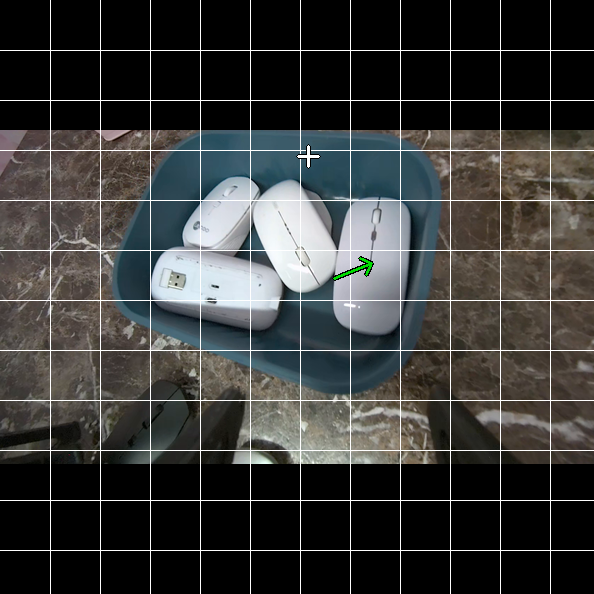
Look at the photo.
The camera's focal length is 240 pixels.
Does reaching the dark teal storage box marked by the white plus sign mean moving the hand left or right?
Left

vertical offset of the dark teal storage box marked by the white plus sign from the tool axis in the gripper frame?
7.6 cm up

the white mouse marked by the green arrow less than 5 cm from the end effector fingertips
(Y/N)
N

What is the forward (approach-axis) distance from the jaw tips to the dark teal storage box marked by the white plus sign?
Approximately 16.1 cm

